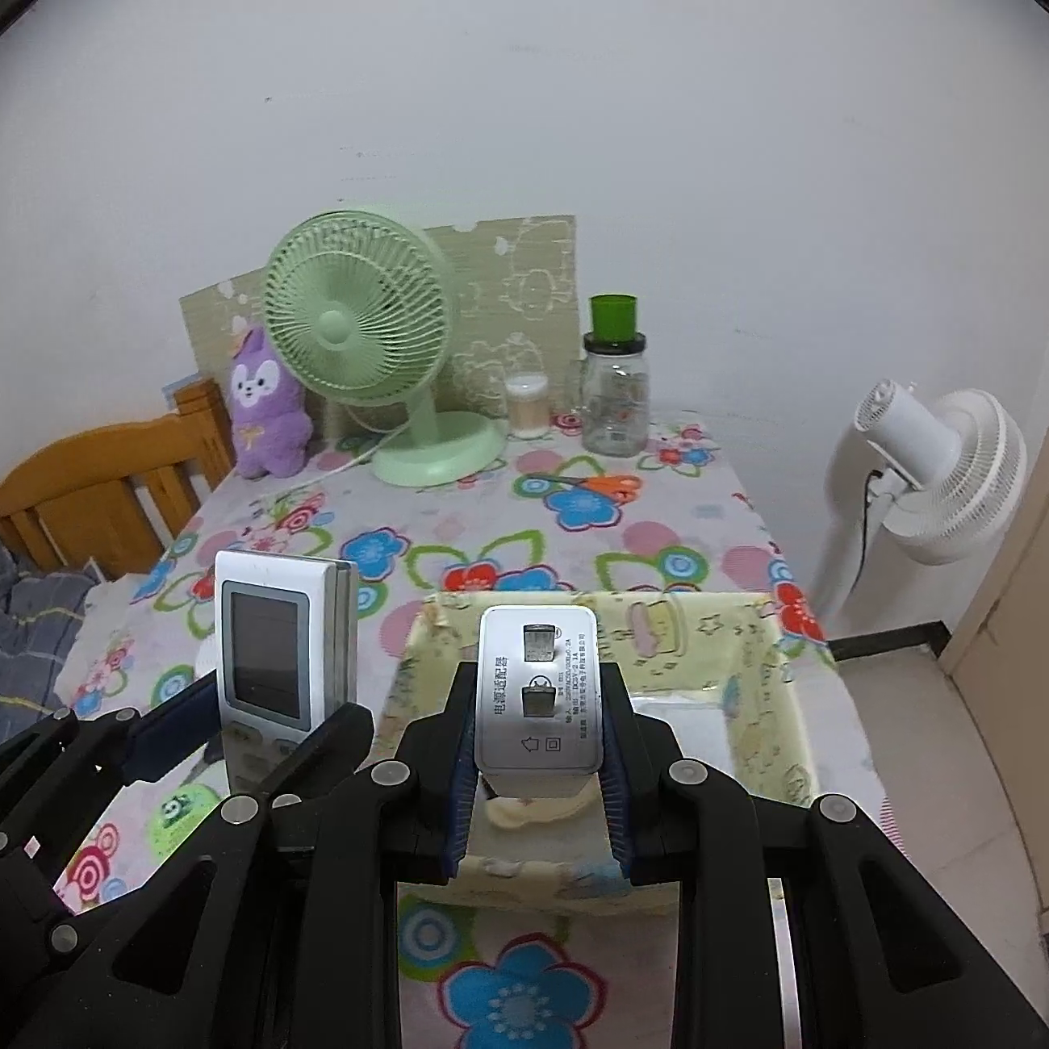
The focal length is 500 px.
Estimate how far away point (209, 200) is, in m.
0.451
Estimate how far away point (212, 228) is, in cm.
48.0
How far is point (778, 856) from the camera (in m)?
0.063
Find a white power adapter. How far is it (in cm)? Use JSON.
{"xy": [537, 741], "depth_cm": 9.6}
